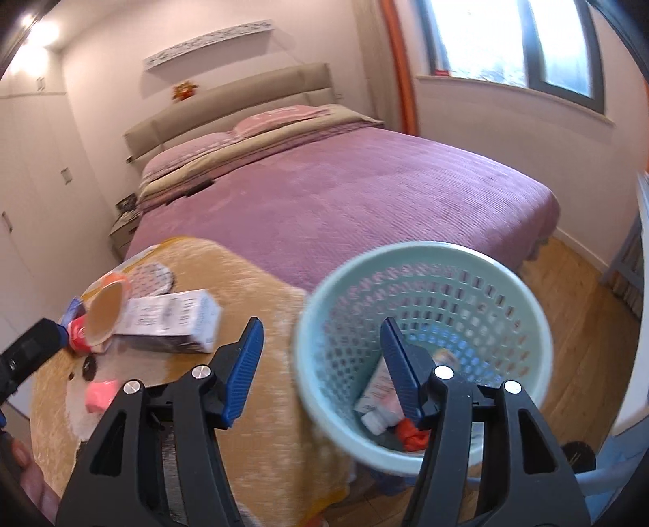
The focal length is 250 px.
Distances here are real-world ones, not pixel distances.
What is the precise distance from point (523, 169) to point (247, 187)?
1.720 m

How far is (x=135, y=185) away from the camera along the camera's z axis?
175.6 centimetres

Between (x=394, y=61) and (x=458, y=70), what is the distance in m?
0.573

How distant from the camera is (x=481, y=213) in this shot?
2.040 feet

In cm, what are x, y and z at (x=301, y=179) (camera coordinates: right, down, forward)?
(-9.8, -35.2, 101.4)

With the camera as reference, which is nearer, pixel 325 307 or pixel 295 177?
pixel 325 307

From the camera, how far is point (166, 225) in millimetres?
1007

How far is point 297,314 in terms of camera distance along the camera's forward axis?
270mm

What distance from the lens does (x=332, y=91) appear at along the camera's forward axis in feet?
6.444

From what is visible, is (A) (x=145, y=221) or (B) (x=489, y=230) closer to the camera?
(B) (x=489, y=230)

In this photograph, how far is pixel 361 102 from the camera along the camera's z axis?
2235mm

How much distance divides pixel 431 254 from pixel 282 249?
1.411ft

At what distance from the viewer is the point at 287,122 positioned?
1.503m

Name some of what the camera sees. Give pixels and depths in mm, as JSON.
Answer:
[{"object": "pale-green perforated plastic basket", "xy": [422, 260], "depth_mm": 313}]

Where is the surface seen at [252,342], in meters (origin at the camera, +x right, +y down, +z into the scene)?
(-0.032, 0.035, 0.105)

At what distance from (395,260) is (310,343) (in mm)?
157

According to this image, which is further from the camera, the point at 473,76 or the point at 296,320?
the point at 473,76

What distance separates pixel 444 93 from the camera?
1.480 m
